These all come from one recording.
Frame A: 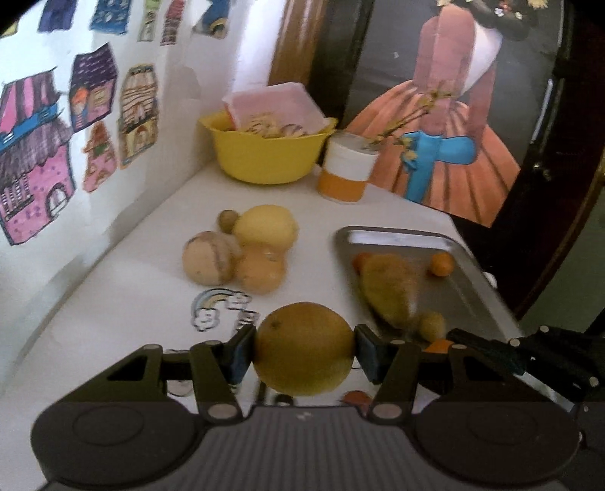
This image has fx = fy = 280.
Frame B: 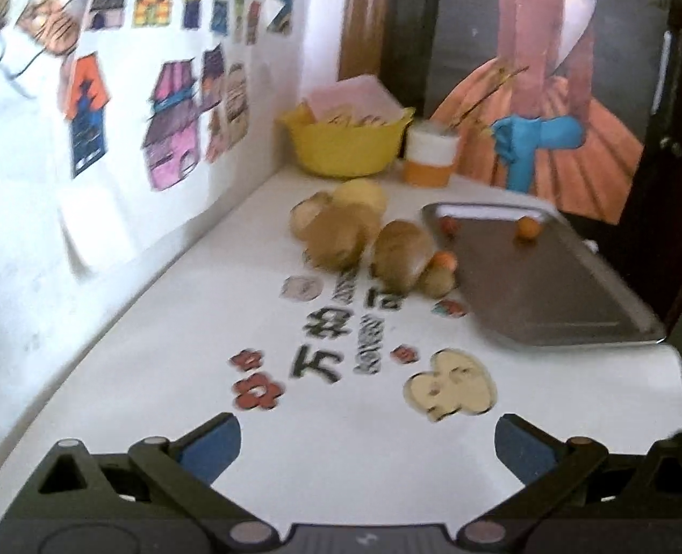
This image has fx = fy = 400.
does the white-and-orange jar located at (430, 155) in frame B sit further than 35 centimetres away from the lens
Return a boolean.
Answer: True
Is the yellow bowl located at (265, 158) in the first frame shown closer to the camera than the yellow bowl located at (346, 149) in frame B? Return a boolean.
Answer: True
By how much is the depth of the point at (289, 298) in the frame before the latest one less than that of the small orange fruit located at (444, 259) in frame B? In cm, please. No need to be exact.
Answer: 10
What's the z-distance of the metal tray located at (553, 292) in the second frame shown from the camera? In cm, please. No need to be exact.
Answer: 37
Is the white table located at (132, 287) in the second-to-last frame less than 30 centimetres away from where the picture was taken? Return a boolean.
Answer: True
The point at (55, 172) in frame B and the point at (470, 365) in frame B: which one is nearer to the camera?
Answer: point at (55, 172) in frame B
